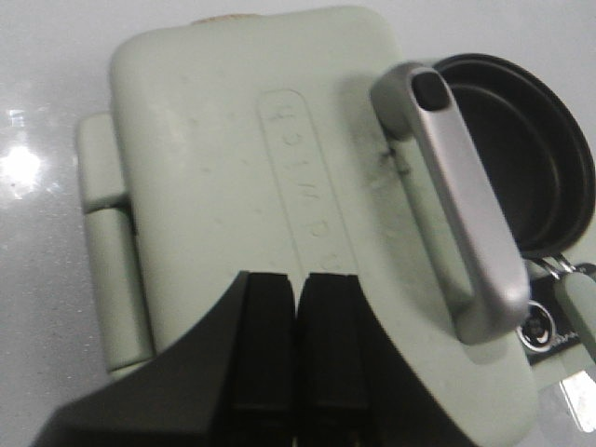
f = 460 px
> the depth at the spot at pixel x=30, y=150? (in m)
Maybe 0.306 metres.
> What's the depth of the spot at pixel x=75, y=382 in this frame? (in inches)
The camera is 10.6 inches from the spot at pixel x=75, y=382.
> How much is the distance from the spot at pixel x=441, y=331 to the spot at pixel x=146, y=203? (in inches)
About 6.1 inches, straight-line.
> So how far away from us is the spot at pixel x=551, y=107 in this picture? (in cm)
It's roughly 38.1 centimetres from the lens.
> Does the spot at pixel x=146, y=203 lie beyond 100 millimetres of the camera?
yes
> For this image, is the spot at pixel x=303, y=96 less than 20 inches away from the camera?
yes
